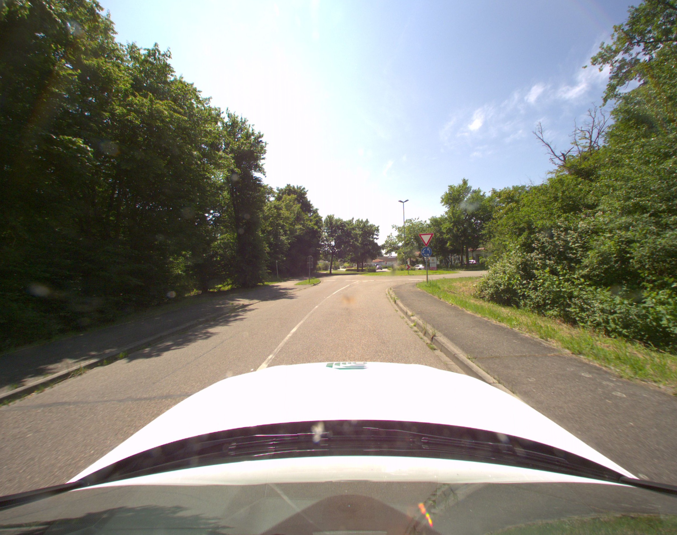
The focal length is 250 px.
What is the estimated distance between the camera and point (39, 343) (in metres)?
6.29

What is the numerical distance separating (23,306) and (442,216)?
174 feet

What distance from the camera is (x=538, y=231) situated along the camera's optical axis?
9.68 m

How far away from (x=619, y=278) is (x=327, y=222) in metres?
39.2

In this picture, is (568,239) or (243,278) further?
(243,278)

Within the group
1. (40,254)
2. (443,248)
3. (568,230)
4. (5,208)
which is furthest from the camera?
(443,248)

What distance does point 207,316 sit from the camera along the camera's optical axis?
821 cm

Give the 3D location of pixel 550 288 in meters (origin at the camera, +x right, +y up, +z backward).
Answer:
(6.44, -0.70, -7.88)

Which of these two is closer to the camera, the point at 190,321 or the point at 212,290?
the point at 190,321

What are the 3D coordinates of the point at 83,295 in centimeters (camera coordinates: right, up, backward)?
(-882, -97, -859)

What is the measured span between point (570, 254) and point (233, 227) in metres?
20.7

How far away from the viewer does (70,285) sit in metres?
8.07

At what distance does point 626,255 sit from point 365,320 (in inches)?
256

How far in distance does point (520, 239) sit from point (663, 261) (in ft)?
15.1

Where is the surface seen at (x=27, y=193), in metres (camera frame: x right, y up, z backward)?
(-8.83, 2.01, -7.09)

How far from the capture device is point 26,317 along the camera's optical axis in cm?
557

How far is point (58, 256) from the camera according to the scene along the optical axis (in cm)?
747

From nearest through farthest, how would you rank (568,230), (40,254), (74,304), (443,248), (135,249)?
(40,254), (74,304), (568,230), (135,249), (443,248)

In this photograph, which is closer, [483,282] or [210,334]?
[210,334]

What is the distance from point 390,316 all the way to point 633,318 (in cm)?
548

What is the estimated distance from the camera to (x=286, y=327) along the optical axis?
21.3 feet

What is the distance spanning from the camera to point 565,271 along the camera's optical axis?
27.7 feet

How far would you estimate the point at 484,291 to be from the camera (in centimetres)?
1145
